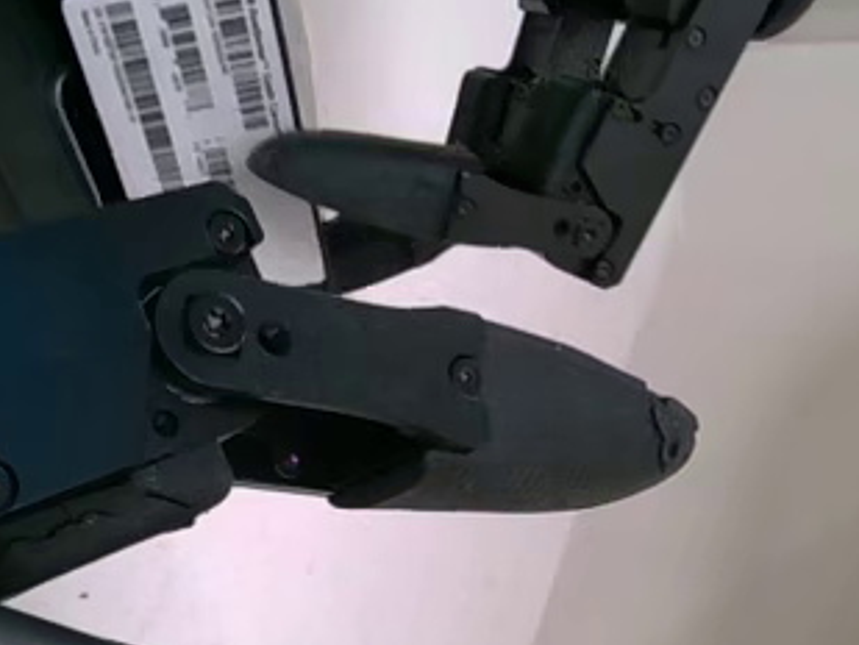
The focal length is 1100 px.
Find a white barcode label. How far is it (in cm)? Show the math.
Pixel: (182, 59)
Edges: (110, 139), (289, 100)
Apparent size = √((289 - 110)² + (139 - 100)²) = 183 px
Actual size ≈ 3.5 cm
Depth = focal length · actual size / apparent size = 1100 · 3.5 / 183 = 21.0 cm
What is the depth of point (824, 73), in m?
1.37
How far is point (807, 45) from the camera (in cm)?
141.0
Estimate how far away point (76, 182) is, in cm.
22.0
